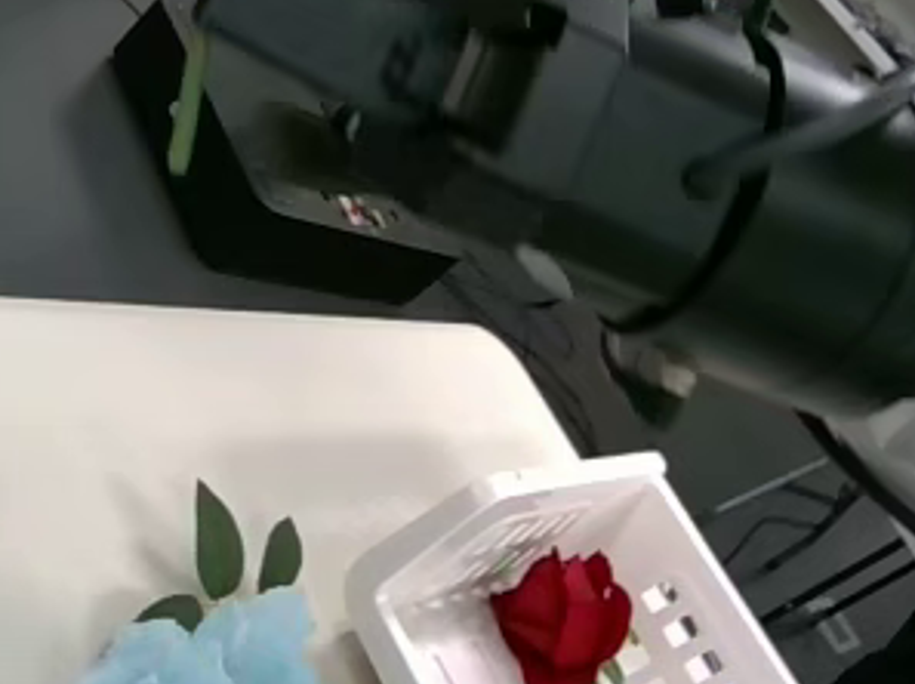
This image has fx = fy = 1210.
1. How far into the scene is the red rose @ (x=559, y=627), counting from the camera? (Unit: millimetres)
Around 726 mm.
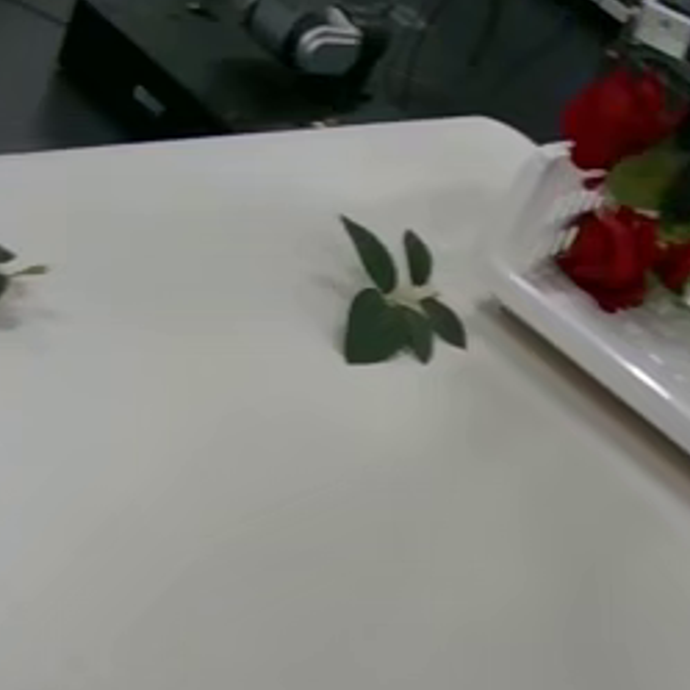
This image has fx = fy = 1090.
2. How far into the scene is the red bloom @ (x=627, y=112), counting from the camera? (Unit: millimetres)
Around 677 mm.
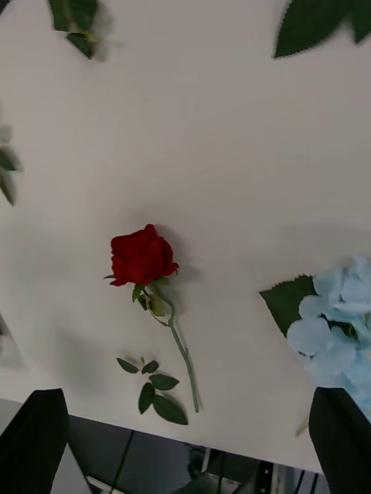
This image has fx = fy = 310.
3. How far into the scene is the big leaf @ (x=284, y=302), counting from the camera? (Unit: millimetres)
Around 295 mm.
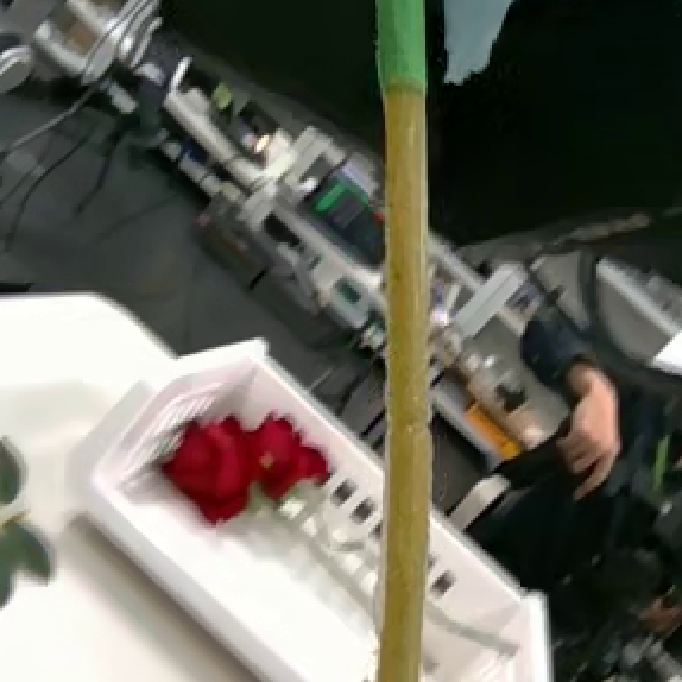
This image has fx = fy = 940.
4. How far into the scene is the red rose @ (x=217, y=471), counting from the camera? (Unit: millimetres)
Around 755 mm.
